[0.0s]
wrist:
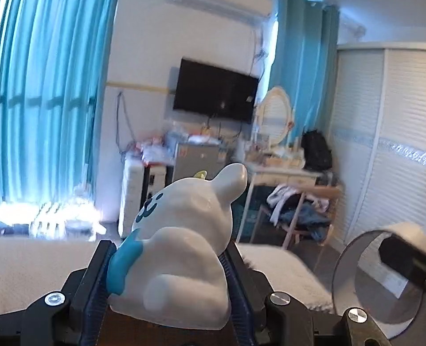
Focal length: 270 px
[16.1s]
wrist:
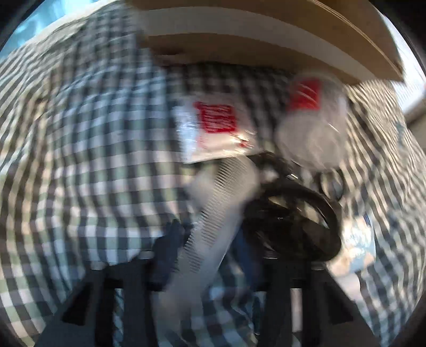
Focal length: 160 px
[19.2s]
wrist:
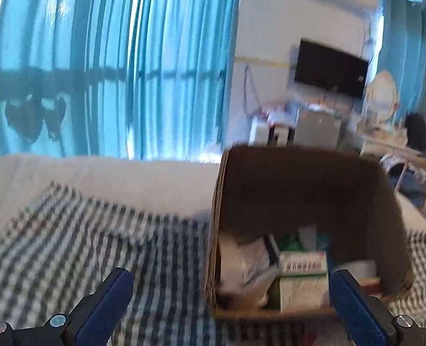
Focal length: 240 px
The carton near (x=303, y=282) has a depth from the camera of 0.26 m.
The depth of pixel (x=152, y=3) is 1.77 m.
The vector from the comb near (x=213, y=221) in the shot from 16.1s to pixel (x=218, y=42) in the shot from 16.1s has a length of 0.13 m.
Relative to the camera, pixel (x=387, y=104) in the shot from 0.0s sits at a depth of 2.05 m.
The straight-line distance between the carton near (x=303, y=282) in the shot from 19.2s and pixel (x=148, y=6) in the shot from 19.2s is 2.37 m.
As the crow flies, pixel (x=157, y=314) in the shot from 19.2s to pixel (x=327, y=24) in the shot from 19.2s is 2.39 m.
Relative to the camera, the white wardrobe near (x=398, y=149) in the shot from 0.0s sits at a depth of 1.96 m.
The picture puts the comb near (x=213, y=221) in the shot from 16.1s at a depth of 0.10 m.
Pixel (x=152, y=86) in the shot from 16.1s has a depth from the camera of 0.13 m.
